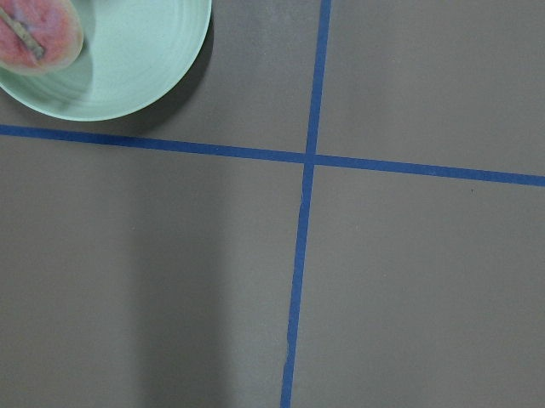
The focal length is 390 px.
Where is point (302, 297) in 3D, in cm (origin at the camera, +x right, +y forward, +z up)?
(3.1, 41.2, -9.9)

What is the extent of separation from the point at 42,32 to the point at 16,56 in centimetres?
3.0

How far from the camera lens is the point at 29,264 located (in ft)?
1.326

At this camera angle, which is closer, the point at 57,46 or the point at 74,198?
the point at 57,46

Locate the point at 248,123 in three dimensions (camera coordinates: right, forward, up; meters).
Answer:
(-0.025, 0.402, 0.081)

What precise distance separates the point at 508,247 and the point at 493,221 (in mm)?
33

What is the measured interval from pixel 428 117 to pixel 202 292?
0.297 metres

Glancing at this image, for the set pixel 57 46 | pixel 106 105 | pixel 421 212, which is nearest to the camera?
pixel 57 46

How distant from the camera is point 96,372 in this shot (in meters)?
0.411

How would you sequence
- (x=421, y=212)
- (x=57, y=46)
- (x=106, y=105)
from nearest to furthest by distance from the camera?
(x=57, y=46) → (x=106, y=105) → (x=421, y=212)

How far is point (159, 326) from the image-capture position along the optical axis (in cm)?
41.0

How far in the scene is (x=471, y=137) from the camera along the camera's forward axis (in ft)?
1.335

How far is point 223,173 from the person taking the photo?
404mm

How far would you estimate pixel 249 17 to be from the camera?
39.8cm

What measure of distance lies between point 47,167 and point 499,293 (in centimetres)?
48.9

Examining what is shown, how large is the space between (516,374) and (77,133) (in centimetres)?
52.6

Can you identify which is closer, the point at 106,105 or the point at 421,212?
the point at 106,105

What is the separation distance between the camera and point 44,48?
1.081ft

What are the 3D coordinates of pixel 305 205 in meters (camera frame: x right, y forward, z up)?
(0.034, 0.407, -0.003)

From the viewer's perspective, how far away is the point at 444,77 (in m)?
0.404

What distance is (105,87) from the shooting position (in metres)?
0.391

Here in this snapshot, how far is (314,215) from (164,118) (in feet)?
0.600

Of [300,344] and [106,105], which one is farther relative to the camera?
[300,344]
